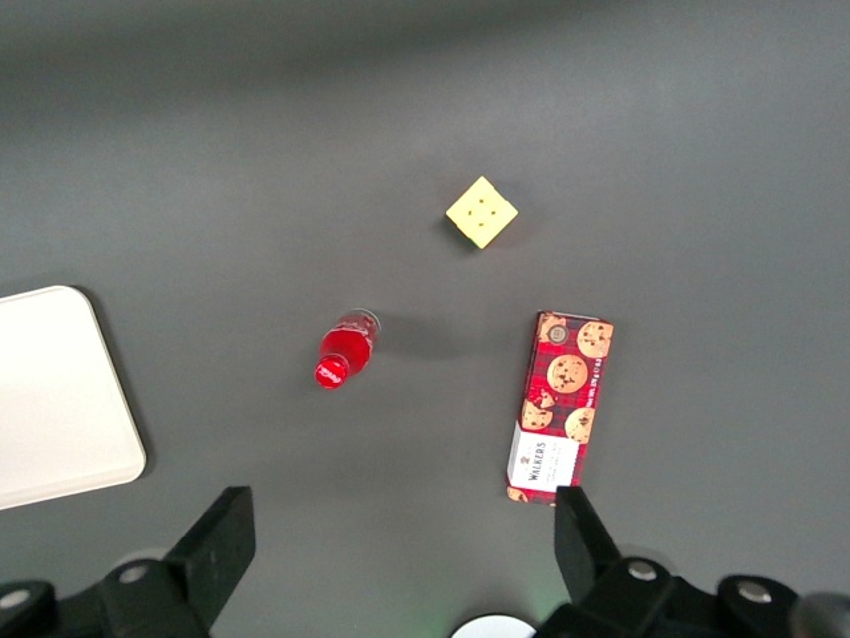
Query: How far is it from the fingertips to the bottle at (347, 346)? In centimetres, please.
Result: ~35.1cm.
